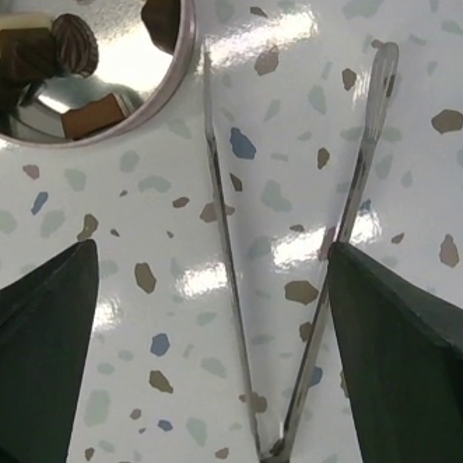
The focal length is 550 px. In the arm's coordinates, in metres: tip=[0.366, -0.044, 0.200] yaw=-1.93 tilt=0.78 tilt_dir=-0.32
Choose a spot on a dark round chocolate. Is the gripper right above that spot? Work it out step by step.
Dark round chocolate: pixel (76, 41)
Spot straight below the gripper: (227, 187)
Gap right in the picture: about -0.083 m
Gap up in the picture: about 0.083 m
Picture right, in the arm's axes = (cos(yaw), sin(yaw)) = (cos(-1.93), sin(-1.93)) = (-0.352, -0.936)
Picture up, in the arm's axes = (-sin(yaw), cos(yaw)) = (0.936, -0.352)
Move = gap right * picture right + gap up * picture up = -0.083 * (-0.352, -0.936) + 0.083 * (0.936, -0.352) = (0.107, 0.048) m
Target = tip + move = (0.366, -0.044) + (0.107, 0.048) = (0.473, 0.004) m
Distance to move = sqrt(0.107^2 + 0.048^2) = 0.117 m
Lined up (within 0.02 m)? 0.117 >= 0.02, so no
